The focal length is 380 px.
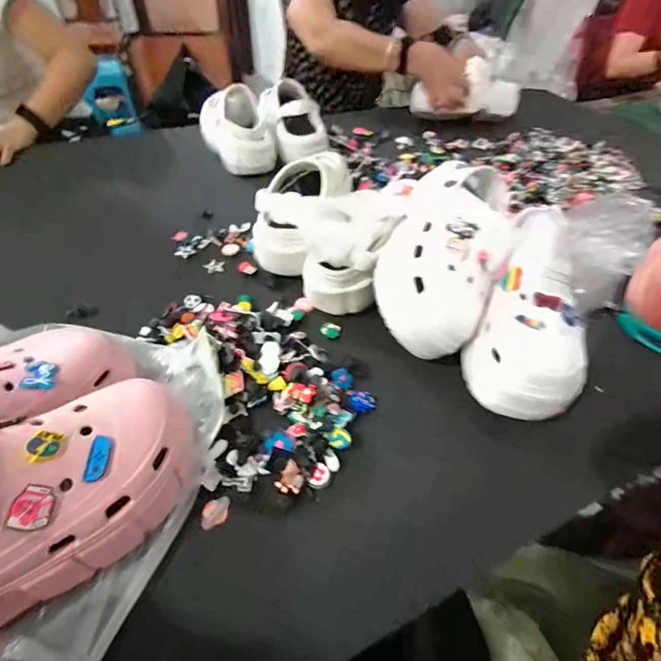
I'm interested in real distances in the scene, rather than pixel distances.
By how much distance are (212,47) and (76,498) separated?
1.928 m

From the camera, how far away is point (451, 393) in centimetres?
41.6

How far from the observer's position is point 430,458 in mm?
393

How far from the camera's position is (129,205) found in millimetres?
779

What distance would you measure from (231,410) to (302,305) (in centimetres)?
17.3

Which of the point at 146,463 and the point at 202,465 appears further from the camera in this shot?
the point at 202,465

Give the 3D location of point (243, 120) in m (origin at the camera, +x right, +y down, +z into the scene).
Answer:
(-0.179, -0.432, 0.780)

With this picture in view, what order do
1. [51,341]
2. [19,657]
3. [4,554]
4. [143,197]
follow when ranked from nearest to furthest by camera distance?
1. [4,554]
2. [19,657]
3. [51,341]
4. [143,197]

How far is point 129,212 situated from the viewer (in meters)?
0.785

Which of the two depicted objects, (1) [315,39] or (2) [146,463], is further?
(1) [315,39]

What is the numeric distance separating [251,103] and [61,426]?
70.8cm

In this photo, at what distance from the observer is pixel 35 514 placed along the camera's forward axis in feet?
0.806

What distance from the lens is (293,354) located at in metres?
0.445

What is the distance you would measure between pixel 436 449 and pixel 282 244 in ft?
1.046

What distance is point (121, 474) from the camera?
27.8cm

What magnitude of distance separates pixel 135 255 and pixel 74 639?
726 mm

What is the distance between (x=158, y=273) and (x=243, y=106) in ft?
1.336

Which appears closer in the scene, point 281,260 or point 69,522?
point 69,522

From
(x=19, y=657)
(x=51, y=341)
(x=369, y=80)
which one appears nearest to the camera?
(x=19, y=657)

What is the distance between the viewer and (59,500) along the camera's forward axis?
257 millimetres

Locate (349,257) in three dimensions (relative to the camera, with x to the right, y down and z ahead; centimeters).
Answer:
(2.2, -8.6, 44.7)

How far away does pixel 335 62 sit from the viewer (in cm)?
105.6

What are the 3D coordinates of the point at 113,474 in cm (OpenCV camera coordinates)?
(-15.7, 10.5, 27.6)
